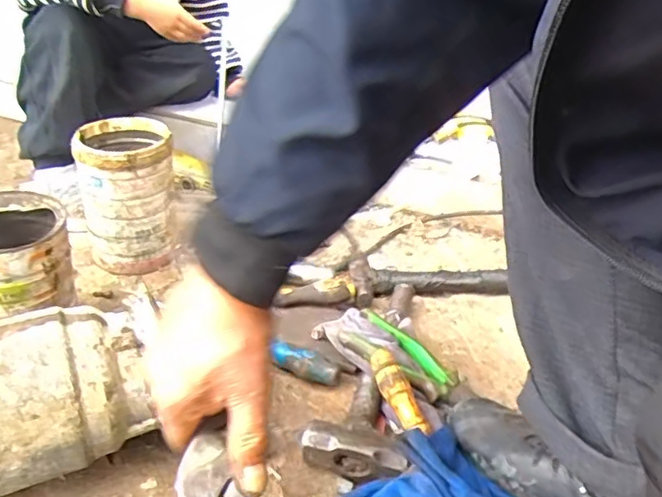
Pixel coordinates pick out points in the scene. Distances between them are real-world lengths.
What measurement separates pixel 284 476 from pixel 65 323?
0.843 feet

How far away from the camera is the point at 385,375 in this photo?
62.7 cm

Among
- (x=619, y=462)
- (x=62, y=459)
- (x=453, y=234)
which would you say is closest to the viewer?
(x=619, y=462)

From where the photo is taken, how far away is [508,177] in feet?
1.636

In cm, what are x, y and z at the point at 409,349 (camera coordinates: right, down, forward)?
(8.9, 11.5, 69.6)

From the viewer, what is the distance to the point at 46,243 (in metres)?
0.615

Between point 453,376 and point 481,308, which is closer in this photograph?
point 453,376

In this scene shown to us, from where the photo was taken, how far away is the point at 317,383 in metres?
0.689

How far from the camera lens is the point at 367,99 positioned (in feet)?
1.020

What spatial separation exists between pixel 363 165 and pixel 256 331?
124 millimetres

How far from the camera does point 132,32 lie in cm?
103.8

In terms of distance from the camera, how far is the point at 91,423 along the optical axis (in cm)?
51.0

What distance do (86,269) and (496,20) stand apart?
2.358 feet

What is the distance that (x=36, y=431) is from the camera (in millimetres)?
486

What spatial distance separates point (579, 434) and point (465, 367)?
0.816ft

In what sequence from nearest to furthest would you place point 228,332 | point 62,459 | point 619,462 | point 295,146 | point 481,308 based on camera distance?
point 295,146, point 228,332, point 619,462, point 62,459, point 481,308

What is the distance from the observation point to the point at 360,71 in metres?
0.304

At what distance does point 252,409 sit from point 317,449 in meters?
0.228

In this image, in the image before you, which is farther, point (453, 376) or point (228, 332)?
point (453, 376)

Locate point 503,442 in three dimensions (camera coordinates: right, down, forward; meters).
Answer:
(0.161, 0.181, 0.579)

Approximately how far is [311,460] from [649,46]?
489 mm

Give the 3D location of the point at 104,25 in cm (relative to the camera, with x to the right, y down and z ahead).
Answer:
(-38.9, -38.3, 98.9)

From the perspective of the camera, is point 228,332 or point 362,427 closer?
point 228,332
